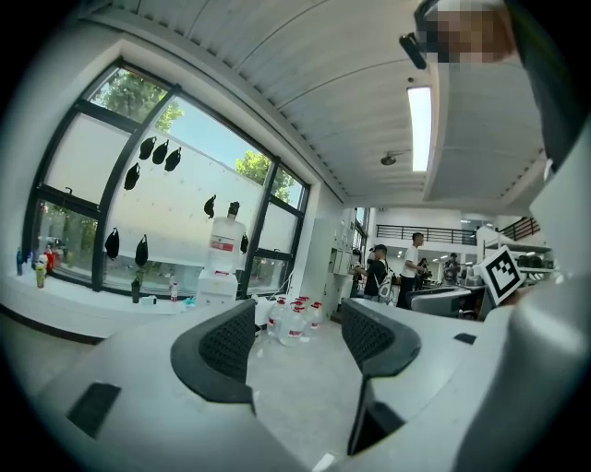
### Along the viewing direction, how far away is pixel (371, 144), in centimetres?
168.8 cm

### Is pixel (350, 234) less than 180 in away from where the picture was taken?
yes

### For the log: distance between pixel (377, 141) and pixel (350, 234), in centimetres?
179.2 cm

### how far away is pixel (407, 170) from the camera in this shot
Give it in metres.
1.921 m

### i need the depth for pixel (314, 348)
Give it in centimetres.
149.2 cm

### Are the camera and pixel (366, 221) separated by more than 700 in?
no

